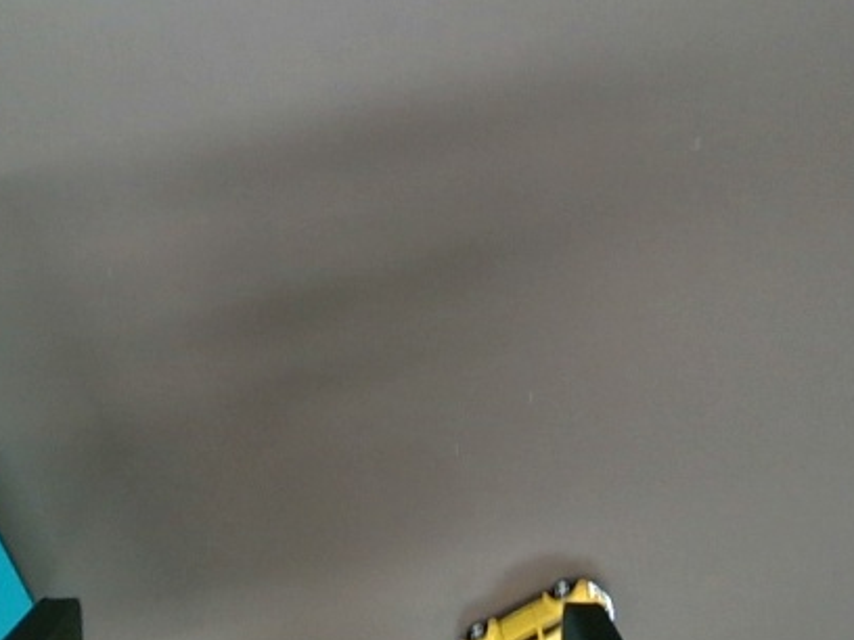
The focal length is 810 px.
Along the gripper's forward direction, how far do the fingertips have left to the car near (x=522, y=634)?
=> Roughly 15.0 in ahead of the tips.
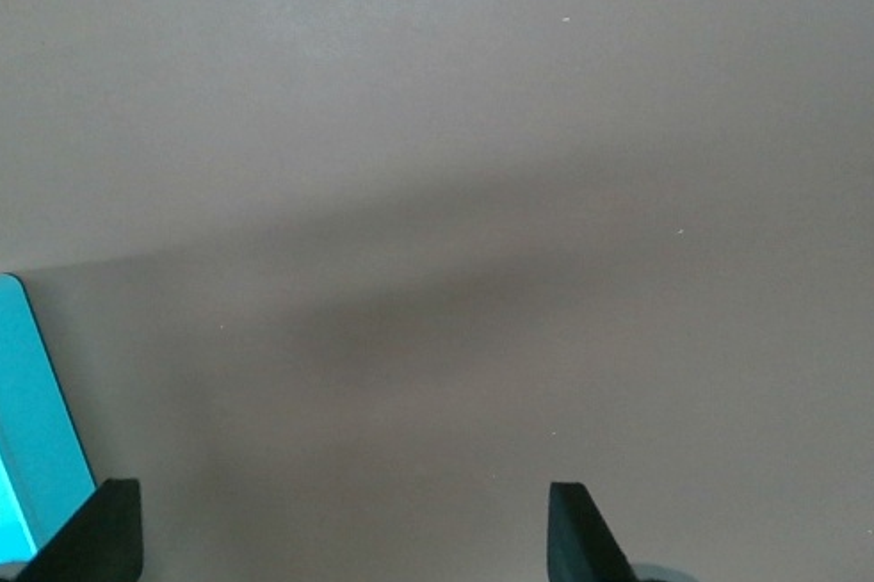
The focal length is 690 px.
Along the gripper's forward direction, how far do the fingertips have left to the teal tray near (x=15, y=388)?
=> Roughly 11.4 in ahead of the tips.
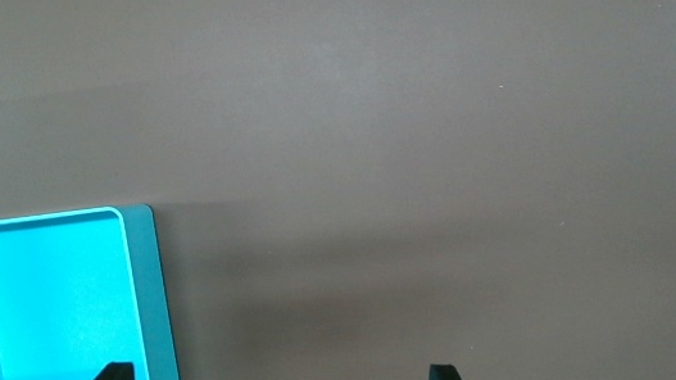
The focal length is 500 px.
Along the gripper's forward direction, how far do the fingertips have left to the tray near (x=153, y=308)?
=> Roughly 14.7 in ahead of the tips.
